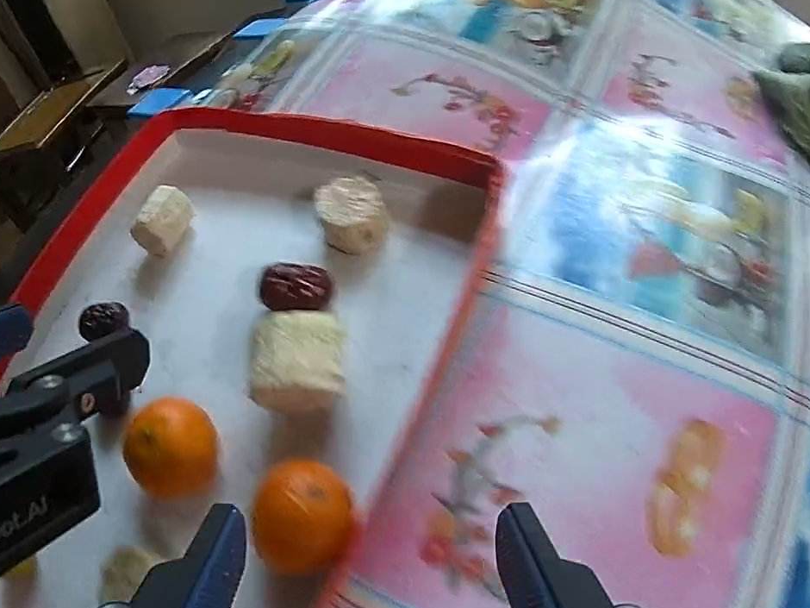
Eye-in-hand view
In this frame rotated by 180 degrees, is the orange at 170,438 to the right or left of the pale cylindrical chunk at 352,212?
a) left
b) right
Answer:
b
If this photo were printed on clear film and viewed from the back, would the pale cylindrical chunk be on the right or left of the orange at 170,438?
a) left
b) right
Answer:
a
